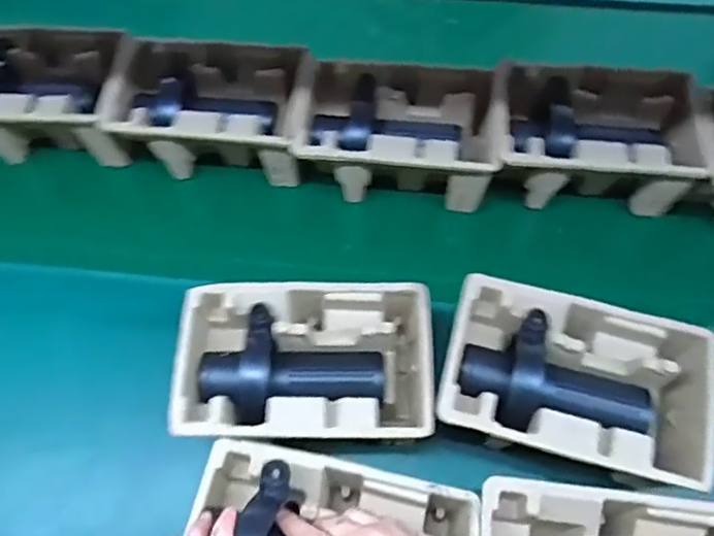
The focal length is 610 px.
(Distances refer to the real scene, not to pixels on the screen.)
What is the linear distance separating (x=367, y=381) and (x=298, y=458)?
93 mm

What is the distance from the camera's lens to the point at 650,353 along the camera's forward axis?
55.8cm

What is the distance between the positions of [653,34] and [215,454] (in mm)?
1254

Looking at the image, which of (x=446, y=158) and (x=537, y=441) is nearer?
(x=537, y=441)

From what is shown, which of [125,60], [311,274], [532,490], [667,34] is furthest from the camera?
[667,34]

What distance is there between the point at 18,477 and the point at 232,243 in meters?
0.37

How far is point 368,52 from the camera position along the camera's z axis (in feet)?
5.71

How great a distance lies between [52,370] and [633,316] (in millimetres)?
649

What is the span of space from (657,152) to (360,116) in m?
0.32

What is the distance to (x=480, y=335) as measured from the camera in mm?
602

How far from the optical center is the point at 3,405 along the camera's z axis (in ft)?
2.36

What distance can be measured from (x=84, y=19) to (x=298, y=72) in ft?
2.95

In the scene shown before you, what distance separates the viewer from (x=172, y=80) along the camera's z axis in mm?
719

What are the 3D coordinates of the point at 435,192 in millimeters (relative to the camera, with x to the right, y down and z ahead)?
(97, -93, 749)

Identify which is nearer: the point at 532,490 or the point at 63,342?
the point at 532,490

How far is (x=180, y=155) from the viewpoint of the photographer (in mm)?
743

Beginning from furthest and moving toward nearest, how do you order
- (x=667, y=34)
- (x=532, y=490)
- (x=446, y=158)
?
(x=667, y=34) > (x=446, y=158) > (x=532, y=490)

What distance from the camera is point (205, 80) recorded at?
726 mm

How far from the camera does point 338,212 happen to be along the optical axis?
78.1 cm

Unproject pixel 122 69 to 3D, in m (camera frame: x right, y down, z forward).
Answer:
(-0.273, -0.231, 0.711)

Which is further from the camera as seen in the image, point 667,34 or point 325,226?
point 667,34

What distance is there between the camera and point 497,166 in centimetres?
64.3

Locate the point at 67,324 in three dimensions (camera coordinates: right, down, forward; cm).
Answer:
(-35.4, 6.9, 74.9)
